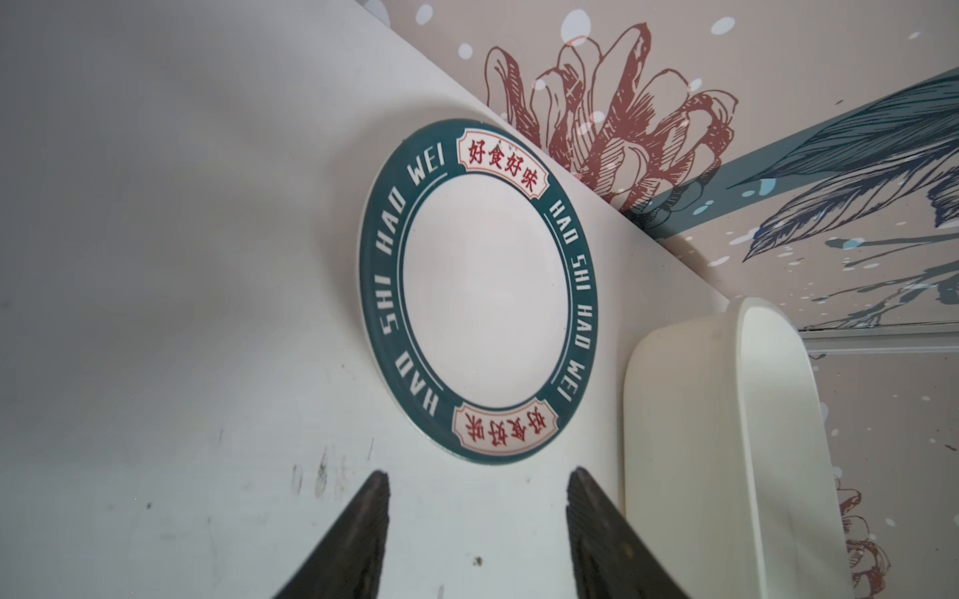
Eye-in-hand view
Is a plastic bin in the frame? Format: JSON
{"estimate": true}
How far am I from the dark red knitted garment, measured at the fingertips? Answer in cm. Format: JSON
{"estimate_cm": null}
